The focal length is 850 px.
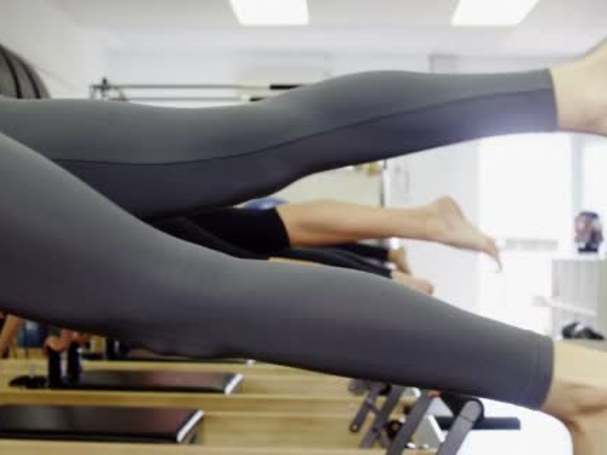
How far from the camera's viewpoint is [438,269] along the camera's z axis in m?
7.40

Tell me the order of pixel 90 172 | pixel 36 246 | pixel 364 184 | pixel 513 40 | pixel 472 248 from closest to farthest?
pixel 36 246 < pixel 90 172 < pixel 472 248 < pixel 364 184 < pixel 513 40

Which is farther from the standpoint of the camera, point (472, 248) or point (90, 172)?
point (472, 248)

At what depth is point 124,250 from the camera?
74 centimetres

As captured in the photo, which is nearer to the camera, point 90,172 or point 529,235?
point 90,172

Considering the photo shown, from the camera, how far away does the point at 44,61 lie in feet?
18.1

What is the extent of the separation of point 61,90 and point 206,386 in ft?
12.6

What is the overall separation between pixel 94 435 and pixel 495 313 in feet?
20.8

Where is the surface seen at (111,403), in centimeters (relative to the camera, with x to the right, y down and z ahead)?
(-54, 50, 241)

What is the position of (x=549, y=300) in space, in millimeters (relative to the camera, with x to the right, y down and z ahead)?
(1780, 530, 6149)

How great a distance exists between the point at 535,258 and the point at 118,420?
6362 mm

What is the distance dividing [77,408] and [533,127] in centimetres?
147

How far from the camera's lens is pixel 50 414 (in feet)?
6.62

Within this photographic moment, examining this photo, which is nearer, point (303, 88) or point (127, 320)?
point (127, 320)

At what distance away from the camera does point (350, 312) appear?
0.76 m

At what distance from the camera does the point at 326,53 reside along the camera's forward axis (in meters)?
7.35

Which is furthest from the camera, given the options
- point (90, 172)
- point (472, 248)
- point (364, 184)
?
point (364, 184)

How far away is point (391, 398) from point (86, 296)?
1.49 metres

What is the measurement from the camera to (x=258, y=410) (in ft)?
7.67

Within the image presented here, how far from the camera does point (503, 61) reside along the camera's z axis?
7423 mm

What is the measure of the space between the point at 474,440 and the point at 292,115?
2.46 m

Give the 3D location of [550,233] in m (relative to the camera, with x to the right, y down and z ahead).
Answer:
(2.24, 0.06, 7.69)

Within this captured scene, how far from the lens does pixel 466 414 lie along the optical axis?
153 cm
